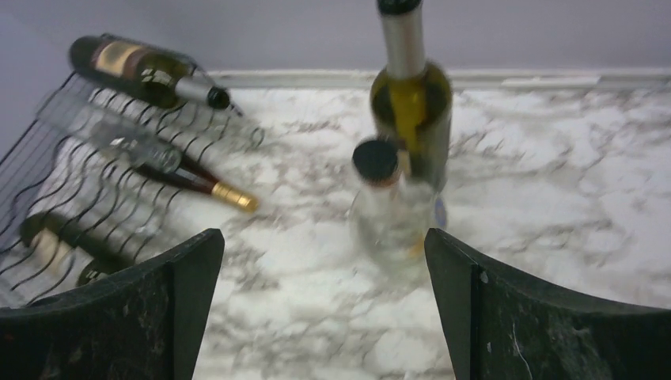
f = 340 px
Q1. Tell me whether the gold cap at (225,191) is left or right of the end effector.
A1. That's left.

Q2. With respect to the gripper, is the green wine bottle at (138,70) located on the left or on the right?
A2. Left for the green wine bottle at (138,70).

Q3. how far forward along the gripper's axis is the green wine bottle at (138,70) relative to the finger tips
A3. Still 31.4 centimetres.

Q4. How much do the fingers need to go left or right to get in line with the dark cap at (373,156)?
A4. 2.8 centimetres to the right, approximately.

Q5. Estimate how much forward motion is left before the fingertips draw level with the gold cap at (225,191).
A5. Approximately 23.1 centimetres.

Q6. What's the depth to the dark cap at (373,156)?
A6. Roughly 21.1 centimetres from the viewpoint.

